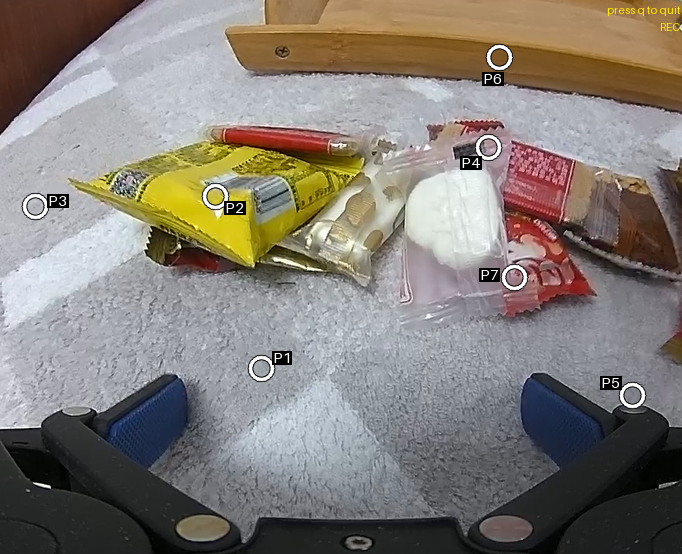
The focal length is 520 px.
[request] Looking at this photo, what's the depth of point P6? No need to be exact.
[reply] Roughly 25 cm.
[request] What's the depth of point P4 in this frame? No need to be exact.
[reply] Roughly 17 cm from the viewpoint.
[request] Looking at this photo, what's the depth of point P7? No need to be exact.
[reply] That's 16 cm.
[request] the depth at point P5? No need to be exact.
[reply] Estimated at 15 cm.
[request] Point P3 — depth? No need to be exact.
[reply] Somewhere near 22 cm.
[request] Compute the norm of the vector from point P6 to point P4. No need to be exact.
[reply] Best guess: 11 cm.
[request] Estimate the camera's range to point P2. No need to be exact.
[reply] The camera is 16 cm from point P2.
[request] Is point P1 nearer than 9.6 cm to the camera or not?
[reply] Nope
